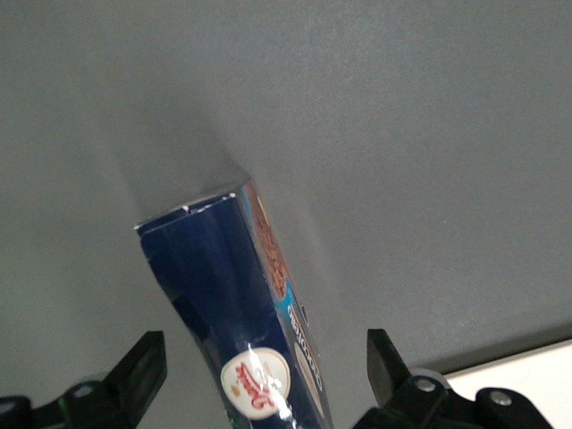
Give the pixel coordinates of the cookie box. Don't guess: give 'None' if it isn't shown.
(219, 286)
nearer the camera? the spot at pixel (206, 350) or the spot at pixel (180, 86)
spot at pixel (206, 350)
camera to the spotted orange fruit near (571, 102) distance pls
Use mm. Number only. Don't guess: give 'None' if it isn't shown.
None
